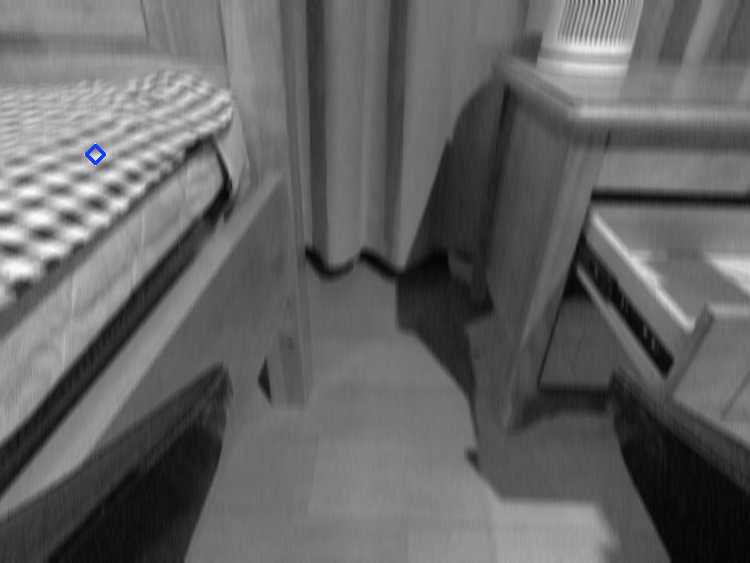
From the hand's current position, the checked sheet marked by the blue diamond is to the left.
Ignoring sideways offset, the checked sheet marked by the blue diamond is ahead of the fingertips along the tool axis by 228mm.
